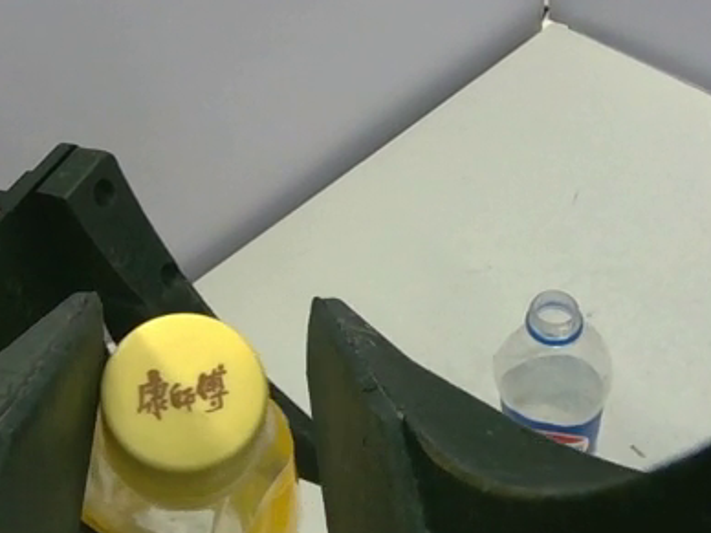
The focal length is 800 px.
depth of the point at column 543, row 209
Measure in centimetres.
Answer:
81.2 centimeters
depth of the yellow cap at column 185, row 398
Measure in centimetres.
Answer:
13.6 centimeters
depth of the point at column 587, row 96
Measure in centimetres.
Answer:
89.1 centimeters
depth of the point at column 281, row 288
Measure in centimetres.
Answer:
79.9 centimeters
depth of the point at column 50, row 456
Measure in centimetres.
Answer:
10.1 centimeters
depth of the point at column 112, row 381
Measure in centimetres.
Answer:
13.5 centimeters
